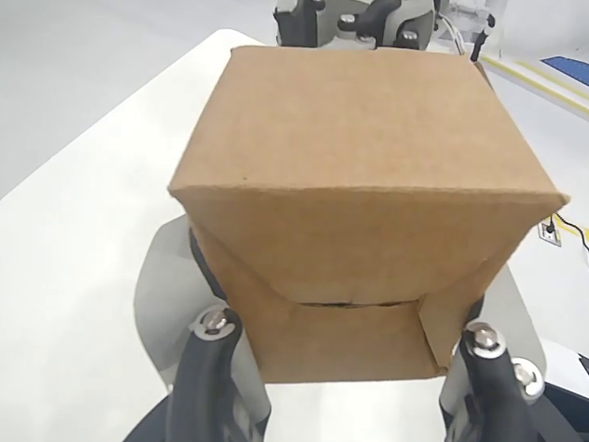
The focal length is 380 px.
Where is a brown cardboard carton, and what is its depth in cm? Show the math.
Pixel: (354, 196)
Edge pixels: (188, 213), (542, 219)
Apparent size = sqrt((542 - 188)^2 + (219 - 213)^2) = 354 px
Real size ≈ 6.6 cm
Distance from the camera = focal length * real size / apparent size = 380 * 6.6 / 354 = 7.1 cm
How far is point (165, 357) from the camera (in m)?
0.09
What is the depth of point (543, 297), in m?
1.49
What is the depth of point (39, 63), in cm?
131.1
